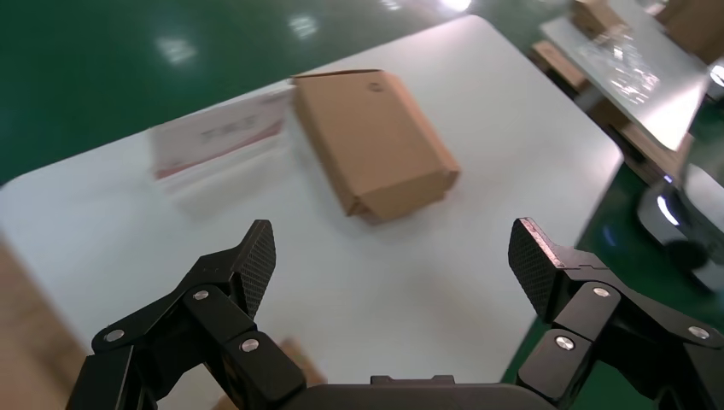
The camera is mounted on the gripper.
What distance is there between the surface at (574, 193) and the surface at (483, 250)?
0.315 m.

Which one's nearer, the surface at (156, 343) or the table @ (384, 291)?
The surface at (156, 343).

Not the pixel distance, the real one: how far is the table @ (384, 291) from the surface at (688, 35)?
1.667 m.

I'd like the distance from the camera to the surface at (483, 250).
0.618 m.

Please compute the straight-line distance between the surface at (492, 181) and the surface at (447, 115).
0.169 m.

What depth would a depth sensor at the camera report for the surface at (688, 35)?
1.389 m.

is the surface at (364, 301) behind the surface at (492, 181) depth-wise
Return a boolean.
False

